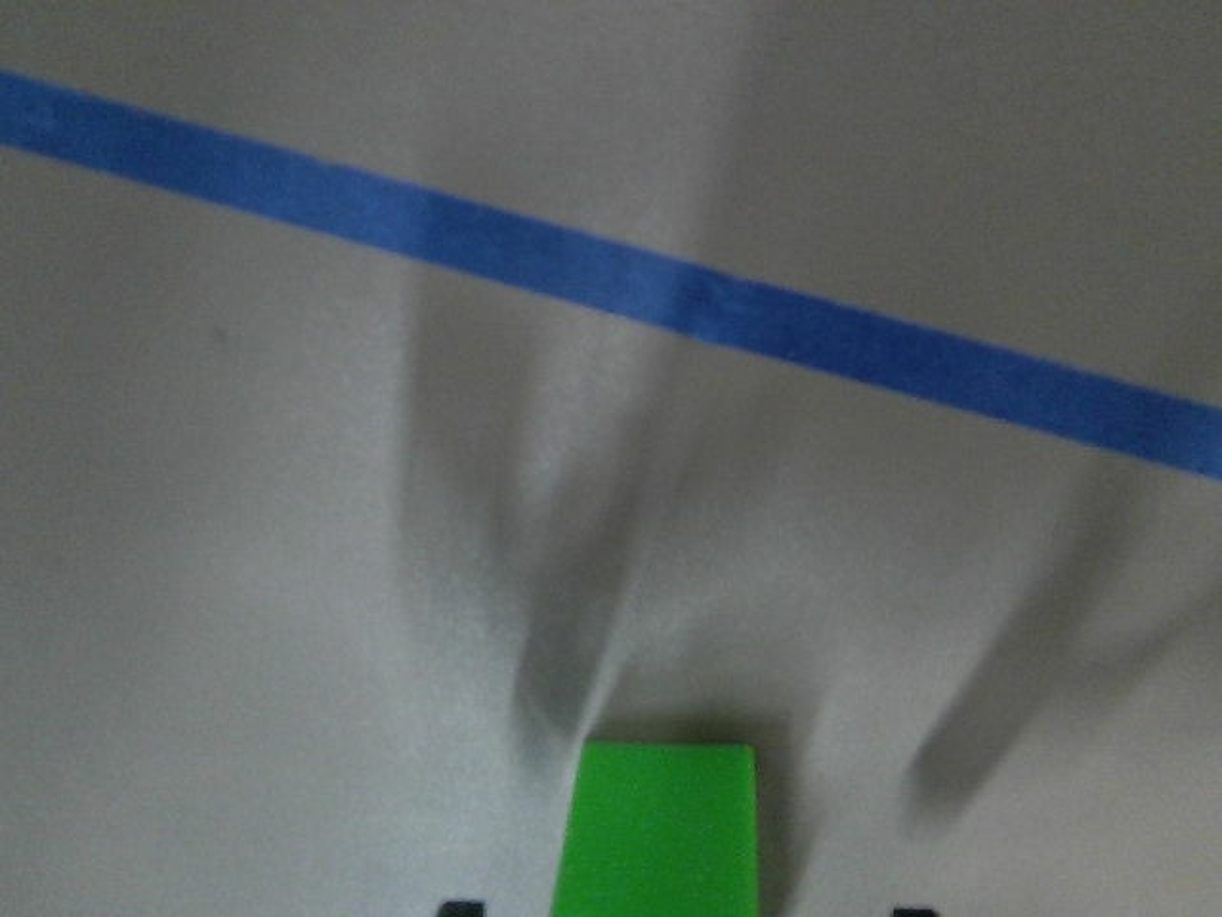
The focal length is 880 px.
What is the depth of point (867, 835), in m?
0.165
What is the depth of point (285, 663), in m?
0.160
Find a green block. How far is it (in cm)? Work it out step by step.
Position in the image: (659, 841)
Endpoints: (568, 830), (755, 830)
Span in pixels = 755 - 568 = 187 px
Actual span ≈ 3.0 cm
Depth = focal length × actual span / span in pixels = 880 × 3.0 / 187 = 14.1 cm
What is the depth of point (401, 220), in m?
0.118
